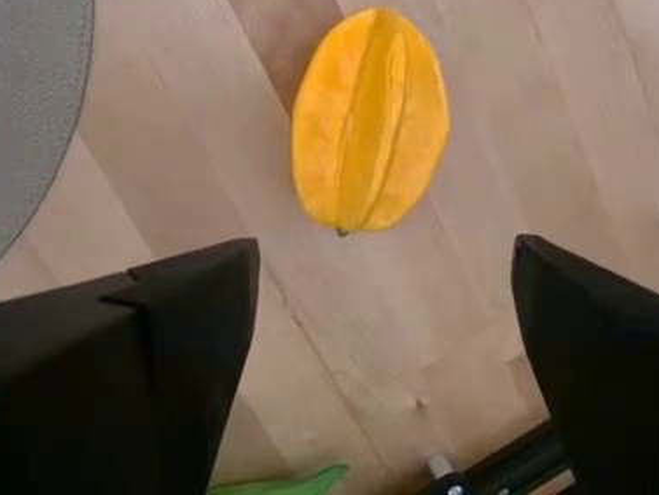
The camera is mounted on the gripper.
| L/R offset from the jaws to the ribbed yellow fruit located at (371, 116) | 0.012 meters right. |
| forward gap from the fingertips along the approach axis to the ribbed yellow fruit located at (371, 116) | 0.136 meters. |
